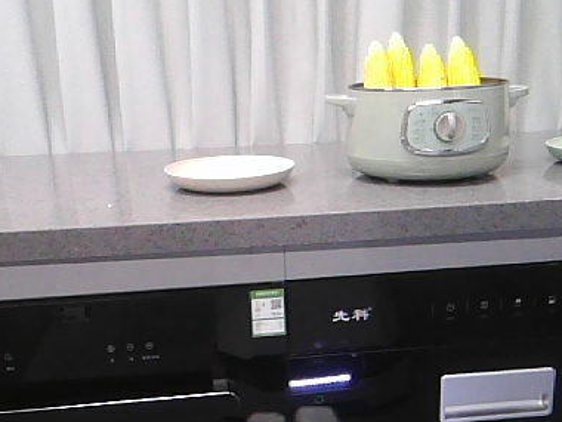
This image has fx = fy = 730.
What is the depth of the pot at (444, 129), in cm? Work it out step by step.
True size ≈ 22.7 cm
Endpoints: (348, 134), (508, 126)
Apparent size = √((508 − 348)² + (134 − 126)²) = 160 px
Depth = focal length × true size / apparent size = 730 × 22.7 / 160 = 103.6 cm
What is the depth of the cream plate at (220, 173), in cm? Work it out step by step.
True size ≈ 17.4 cm
Endpoints: (169, 176), (290, 171)
Apparent size = √((290 − 169)² + (176 − 171)²) = 121 px
Depth = focal length × true size / apparent size = 730 × 17.4 / 121 = 105.0 cm
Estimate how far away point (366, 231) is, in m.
0.933
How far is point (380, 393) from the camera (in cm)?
102.0
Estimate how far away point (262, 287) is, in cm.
95.2
